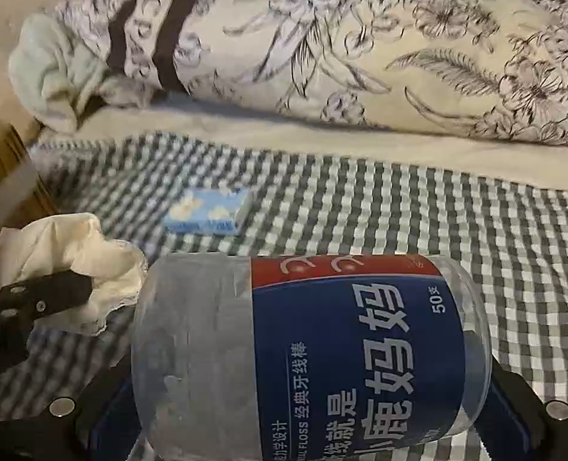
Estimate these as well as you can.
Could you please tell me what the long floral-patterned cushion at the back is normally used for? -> Resting or supporting the head
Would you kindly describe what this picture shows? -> A clear plastic container with a printed label is in the foreground above a checked fabric surface, with a small light blue packet, a cream cloth and a floral cushion behind it.
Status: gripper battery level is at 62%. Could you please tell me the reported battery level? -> 62%
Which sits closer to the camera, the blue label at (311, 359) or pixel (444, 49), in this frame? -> the blue label at (311, 359)
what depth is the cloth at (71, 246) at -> about 15.6 centimetres
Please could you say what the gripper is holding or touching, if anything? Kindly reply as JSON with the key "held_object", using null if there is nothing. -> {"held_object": "clear plastic container with a blue and red label"}
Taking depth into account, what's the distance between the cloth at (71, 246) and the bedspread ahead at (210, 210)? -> about 17.8 centimetres
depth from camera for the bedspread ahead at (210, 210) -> about 32.9 centimetres
